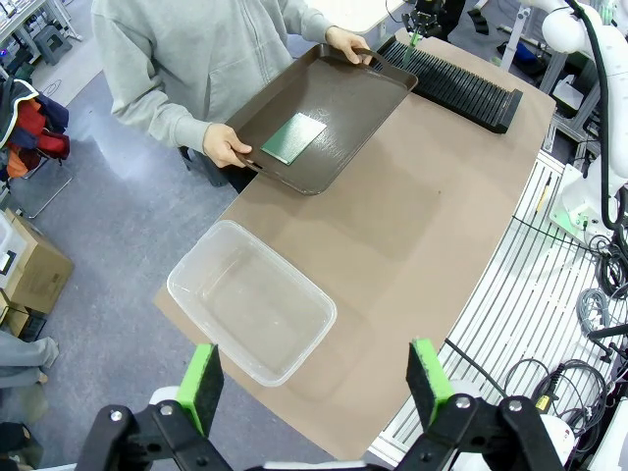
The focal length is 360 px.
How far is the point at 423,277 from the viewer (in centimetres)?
75.3

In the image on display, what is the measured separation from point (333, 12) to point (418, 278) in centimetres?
103.4

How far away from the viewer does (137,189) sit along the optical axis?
1979 millimetres

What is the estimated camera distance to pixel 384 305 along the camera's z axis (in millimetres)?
739

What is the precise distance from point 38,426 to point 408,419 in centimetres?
211.5

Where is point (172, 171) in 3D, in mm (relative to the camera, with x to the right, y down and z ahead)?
(-856, -420, 1998)

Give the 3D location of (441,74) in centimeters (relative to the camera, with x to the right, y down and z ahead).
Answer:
(38.4, -50.5, 94.8)

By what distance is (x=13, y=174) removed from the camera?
68.20 inches

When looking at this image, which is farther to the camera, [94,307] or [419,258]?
[94,307]

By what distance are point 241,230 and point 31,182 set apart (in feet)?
8.530

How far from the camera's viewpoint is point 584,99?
5.332 feet

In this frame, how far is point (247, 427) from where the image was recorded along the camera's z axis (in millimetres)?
1413

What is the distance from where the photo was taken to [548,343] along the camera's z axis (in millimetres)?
781

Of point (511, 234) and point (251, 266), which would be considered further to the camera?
point (511, 234)

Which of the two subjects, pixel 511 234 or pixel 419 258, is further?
pixel 511 234

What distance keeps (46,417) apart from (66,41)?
3.741 metres

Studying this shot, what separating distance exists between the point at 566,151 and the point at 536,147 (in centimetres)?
140.1

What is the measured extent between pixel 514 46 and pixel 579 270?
133.5 centimetres

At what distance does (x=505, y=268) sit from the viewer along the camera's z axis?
0.865 m

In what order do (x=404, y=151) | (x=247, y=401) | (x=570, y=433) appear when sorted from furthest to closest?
(x=247, y=401) → (x=404, y=151) → (x=570, y=433)

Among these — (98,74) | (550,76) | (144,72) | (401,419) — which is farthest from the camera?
(98,74)

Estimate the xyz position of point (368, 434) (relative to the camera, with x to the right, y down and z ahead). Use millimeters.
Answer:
(110, 393, 643)

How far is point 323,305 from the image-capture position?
690mm
